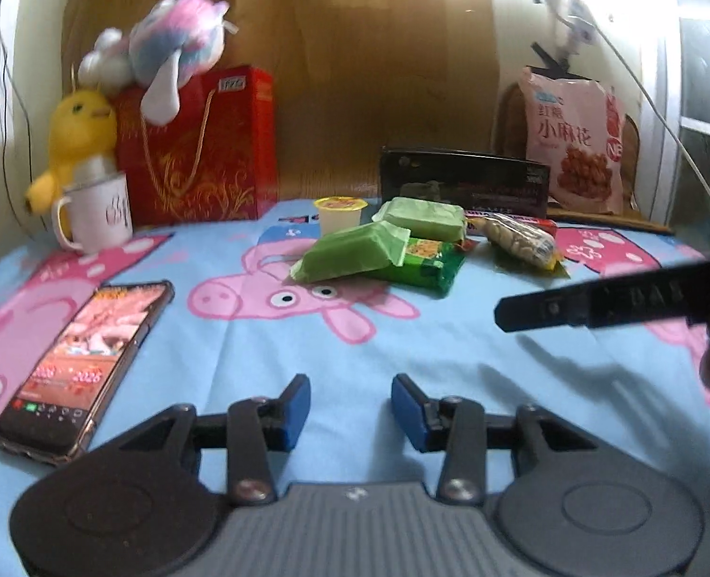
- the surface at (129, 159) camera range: 383 mm
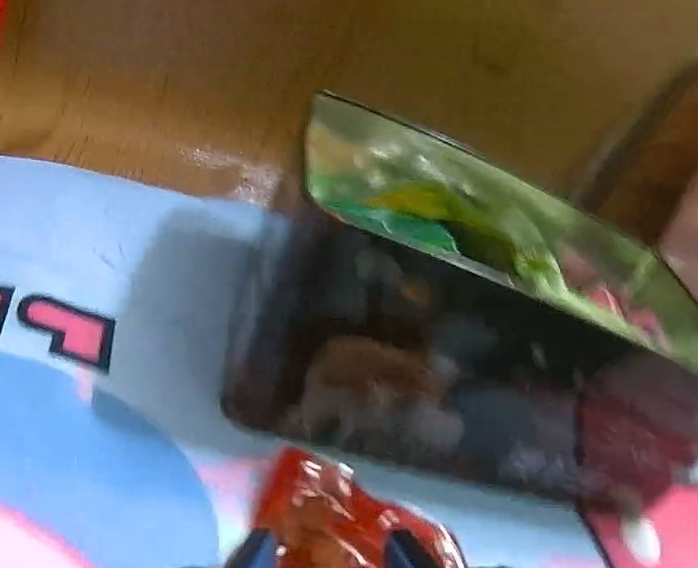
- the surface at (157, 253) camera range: 252 mm
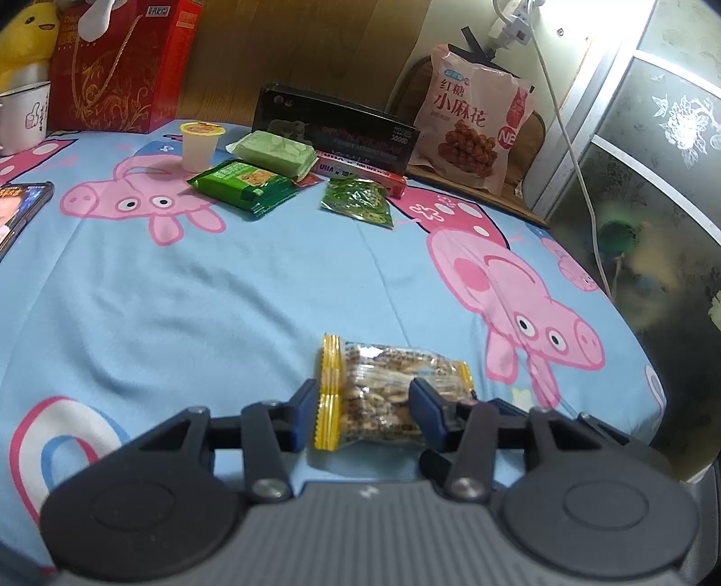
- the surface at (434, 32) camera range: 436 mm
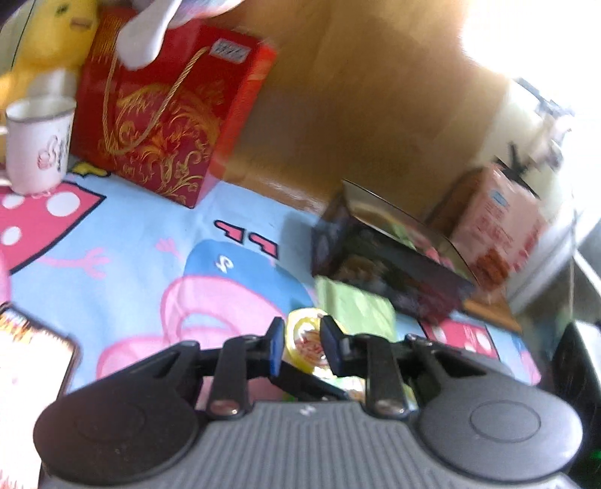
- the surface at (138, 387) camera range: 60 mm
